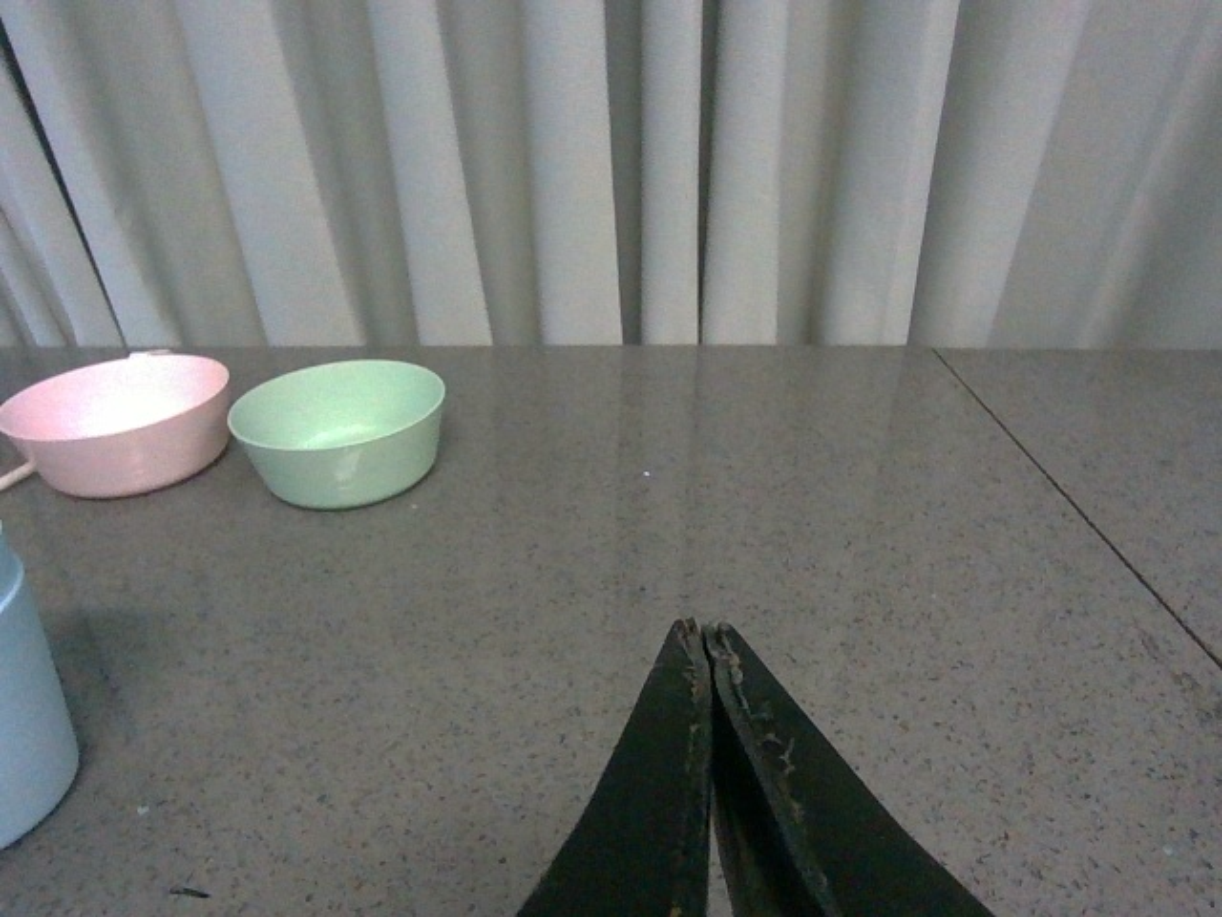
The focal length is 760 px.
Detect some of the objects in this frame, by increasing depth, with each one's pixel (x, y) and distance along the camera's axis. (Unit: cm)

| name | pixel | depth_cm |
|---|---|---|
| light blue cup | [39, 747] | 24.4 |
| light green bowl | [363, 432] | 48.5 |
| pink bowl | [140, 423] | 48.8 |
| white curtain | [182, 172] | 57.2 |

